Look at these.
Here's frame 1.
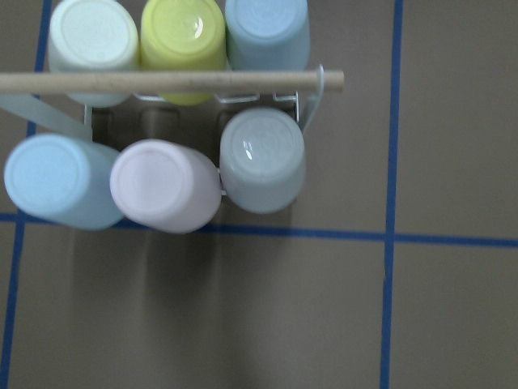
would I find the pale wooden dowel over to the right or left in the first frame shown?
left
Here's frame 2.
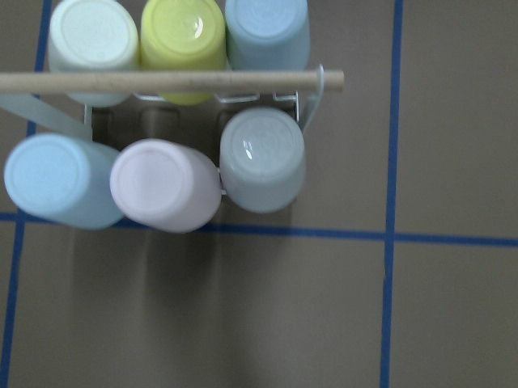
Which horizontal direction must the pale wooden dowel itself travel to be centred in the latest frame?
right
